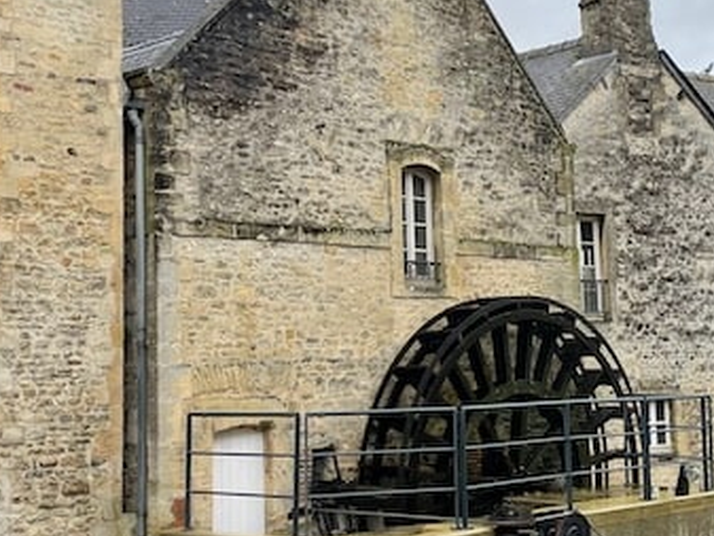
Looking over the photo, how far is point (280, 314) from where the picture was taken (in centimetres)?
1089

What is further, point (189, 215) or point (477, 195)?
point (477, 195)

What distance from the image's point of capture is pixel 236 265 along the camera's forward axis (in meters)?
10.6

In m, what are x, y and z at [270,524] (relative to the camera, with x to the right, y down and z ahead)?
(-0.76, 2.28, 10.95)

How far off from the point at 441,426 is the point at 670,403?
17.1ft

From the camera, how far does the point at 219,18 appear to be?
10615mm

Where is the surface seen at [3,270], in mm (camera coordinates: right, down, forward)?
(-2559, 15, 9110)

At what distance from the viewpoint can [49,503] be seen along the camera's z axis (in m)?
9.27

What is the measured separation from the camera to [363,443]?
1150 cm

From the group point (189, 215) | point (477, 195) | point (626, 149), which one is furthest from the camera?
point (626, 149)

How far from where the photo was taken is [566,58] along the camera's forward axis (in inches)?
645

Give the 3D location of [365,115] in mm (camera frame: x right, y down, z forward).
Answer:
(90, -1462, 11769)

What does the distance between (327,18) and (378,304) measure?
2732 mm

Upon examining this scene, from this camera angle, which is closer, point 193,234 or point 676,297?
point 193,234

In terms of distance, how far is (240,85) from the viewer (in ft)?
35.3

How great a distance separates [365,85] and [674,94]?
5.81 m

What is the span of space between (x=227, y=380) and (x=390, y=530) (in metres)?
1.93

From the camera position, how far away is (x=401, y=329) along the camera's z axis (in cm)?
1192

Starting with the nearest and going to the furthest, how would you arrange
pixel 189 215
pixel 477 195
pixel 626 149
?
pixel 189 215, pixel 477 195, pixel 626 149

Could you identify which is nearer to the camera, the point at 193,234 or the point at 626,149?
the point at 193,234

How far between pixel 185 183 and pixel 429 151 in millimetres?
2982

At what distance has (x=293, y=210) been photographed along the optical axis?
36.3 feet

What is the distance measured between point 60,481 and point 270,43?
13.9ft
